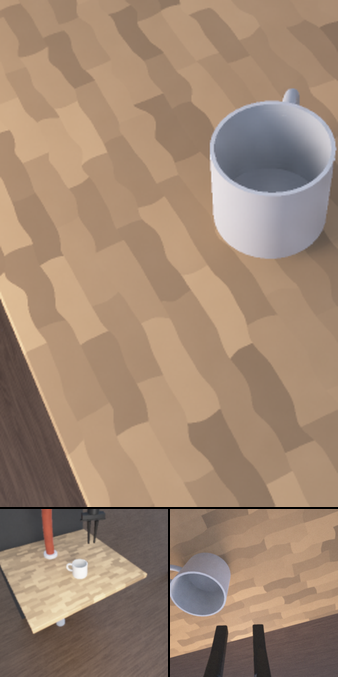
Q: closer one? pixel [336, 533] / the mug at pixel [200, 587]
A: pixel [336, 533]
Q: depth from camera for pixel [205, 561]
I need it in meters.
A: 0.236m
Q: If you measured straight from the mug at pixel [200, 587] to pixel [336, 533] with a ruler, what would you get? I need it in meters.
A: 0.275m
